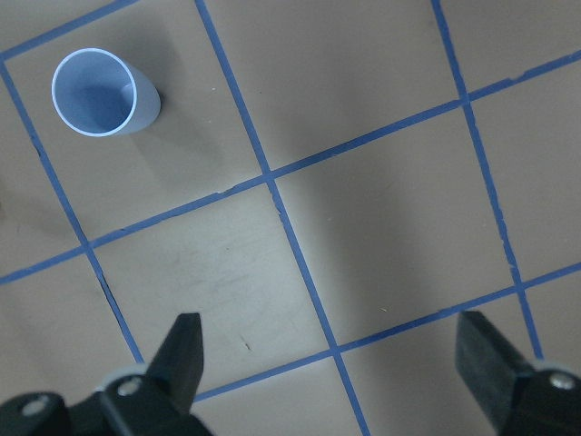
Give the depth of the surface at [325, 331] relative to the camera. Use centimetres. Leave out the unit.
53.3
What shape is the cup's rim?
The cup's rim is round.
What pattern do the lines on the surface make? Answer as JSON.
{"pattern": "grid"}
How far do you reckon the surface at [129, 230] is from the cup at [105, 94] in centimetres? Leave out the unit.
15.8
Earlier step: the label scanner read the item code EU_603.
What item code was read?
The item code read was EU_603.
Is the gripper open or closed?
The gripper is open.
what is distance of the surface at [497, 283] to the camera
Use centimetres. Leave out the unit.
51.9
